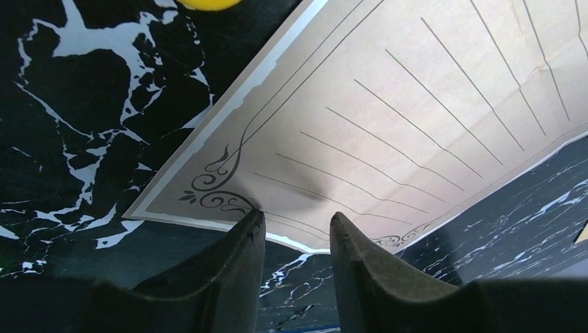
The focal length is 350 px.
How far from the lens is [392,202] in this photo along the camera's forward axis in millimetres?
177

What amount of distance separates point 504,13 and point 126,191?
0.421 ft

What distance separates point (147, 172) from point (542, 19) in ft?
0.436

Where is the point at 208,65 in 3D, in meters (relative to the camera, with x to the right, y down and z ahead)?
(-0.021, -0.025, 0.087)

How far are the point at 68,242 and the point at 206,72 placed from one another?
3.37 inches

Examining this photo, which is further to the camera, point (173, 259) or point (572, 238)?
point (572, 238)

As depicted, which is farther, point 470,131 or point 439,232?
point 439,232

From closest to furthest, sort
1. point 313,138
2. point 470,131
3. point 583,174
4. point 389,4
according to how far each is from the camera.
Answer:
point 389,4, point 313,138, point 470,131, point 583,174

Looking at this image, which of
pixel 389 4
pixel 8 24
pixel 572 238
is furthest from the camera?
pixel 572 238

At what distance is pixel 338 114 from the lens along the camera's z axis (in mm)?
114

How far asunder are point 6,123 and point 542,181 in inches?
10.84

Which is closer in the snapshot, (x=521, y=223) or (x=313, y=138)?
(x=313, y=138)

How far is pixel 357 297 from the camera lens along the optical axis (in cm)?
7.3

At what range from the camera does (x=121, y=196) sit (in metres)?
0.114

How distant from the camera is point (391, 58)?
0.336 ft

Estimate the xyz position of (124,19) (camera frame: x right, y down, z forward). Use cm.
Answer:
(-3.5, -3.0, 7.3)

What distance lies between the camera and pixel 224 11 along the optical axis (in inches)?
3.07

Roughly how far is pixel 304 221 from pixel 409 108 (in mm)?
71

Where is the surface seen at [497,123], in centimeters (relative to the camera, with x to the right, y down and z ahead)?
(8.8, -1.9, 15.0)

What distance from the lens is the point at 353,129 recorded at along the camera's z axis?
0.123m

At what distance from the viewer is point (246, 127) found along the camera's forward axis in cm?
10.6

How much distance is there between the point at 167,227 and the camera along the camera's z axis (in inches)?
5.35

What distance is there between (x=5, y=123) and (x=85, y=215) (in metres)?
0.043
